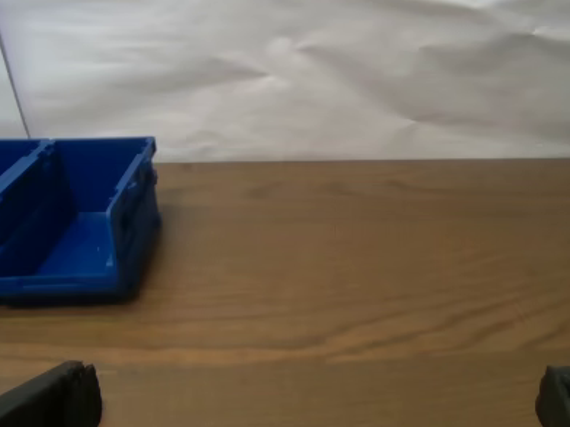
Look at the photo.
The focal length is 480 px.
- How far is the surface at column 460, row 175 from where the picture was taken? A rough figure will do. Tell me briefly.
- The camera is 59 centimeters from the surface at column 460, row 175.
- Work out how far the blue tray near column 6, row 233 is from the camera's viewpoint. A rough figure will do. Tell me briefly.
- Estimated at 38 centimeters.
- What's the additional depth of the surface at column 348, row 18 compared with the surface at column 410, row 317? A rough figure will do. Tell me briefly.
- About 17 centimeters further away.
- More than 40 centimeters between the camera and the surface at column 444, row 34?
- Yes.
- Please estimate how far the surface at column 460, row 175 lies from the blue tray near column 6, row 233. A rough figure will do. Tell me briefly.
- roughly 49 centimeters
